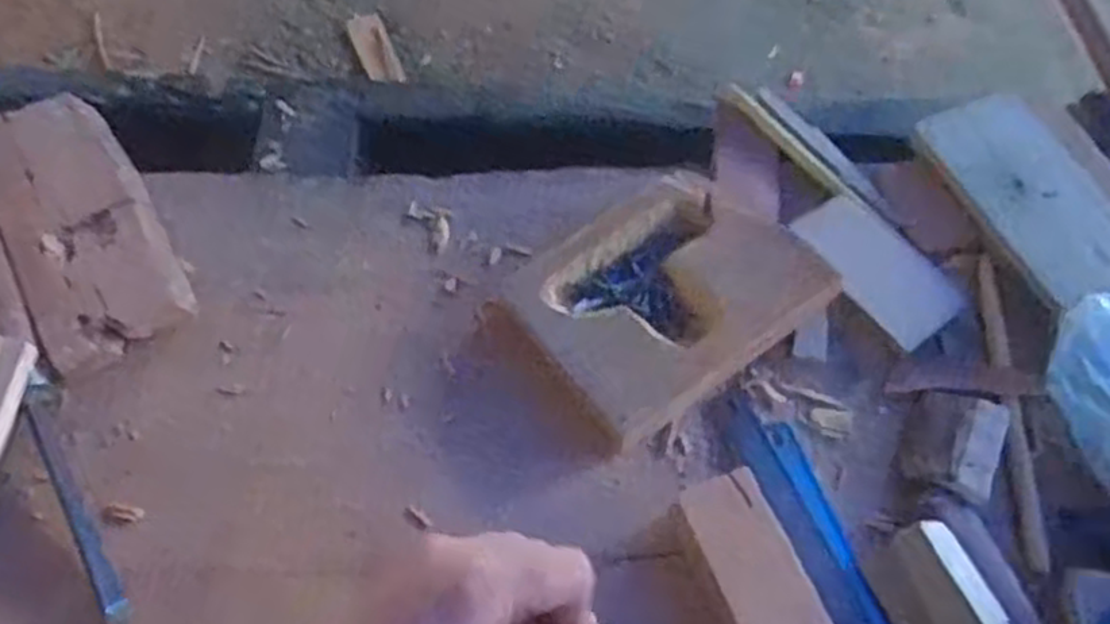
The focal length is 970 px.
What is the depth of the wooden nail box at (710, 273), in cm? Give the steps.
Edges: (552, 403), (782, 226)
Actual span ≈ 14.7 cm
Apparent span = √((782 - 552)² + (403 - 226)²) = 290 px
Distance from the camera = focal length × actual span / apparent span = 970 × 14.7 / 290 = 49.2 cm
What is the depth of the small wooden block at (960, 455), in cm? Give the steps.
Edges: (988, 399), (965, 499)
Actual span ≈ 4.9 cm
Apparent span = √((988 - 965)² + (499 - 399)²) = 103 px
Distance from the camera = focal length × actual span / apparent span = 970 × 4.9 / 103 = 46.1 cm
